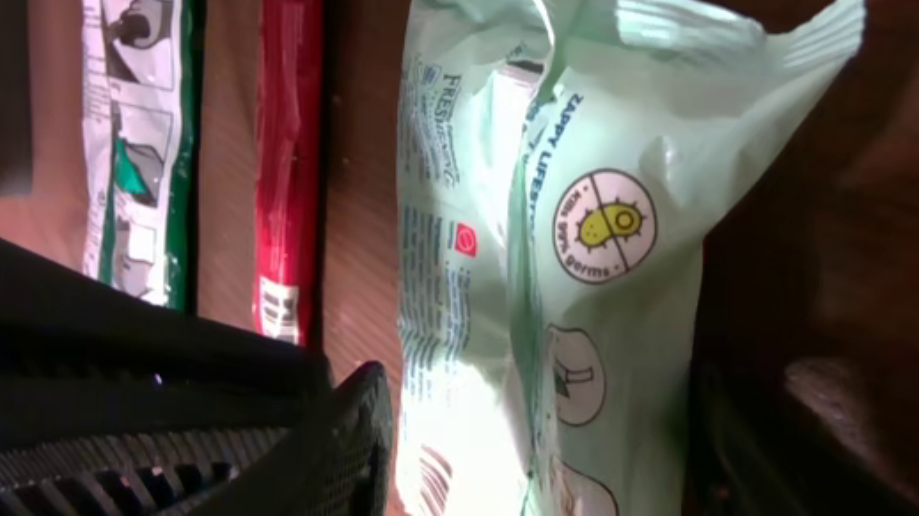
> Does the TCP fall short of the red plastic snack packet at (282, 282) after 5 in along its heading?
No
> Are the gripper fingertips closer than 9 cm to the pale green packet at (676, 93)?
Yes
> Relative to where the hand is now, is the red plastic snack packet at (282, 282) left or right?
Left
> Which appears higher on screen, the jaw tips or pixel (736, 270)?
Pixel (736, 270)
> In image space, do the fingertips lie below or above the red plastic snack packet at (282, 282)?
Below
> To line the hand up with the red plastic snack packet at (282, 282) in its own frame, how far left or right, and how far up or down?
2.8 in to the left / 0.9 in down
